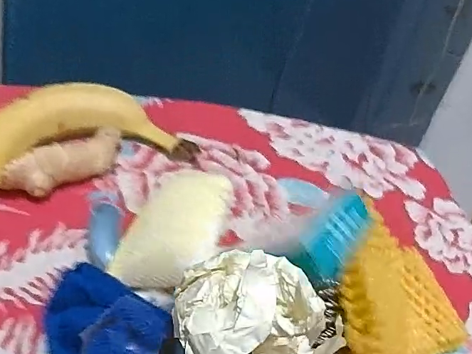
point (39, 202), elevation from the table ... 0.0 cm
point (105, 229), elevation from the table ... 2.0 cm
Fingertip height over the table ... 6.9 cm
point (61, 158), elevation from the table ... 1.9 cm
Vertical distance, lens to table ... 18.3 cm
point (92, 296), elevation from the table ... 2.9 cm
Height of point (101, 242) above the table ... 1.6 cm
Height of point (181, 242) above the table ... 3.5 cm
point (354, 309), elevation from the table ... 5.9 cm
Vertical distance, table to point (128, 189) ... 0.0 cm
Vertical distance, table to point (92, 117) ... 2.0 cm
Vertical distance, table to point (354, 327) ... 5.5 cm
